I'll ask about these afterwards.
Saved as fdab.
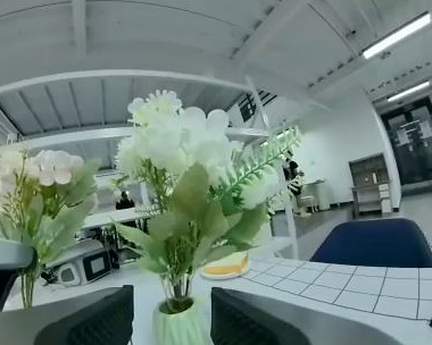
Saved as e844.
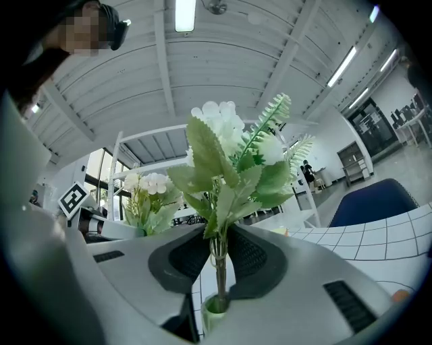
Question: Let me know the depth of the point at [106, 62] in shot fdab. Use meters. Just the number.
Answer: 1.51

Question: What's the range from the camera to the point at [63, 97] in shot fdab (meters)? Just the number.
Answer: 0.84

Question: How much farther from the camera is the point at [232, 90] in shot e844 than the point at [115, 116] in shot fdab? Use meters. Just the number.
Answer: 0.39

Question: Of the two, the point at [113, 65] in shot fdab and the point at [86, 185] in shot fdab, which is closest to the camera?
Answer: point at [86, 185] in shot fdab

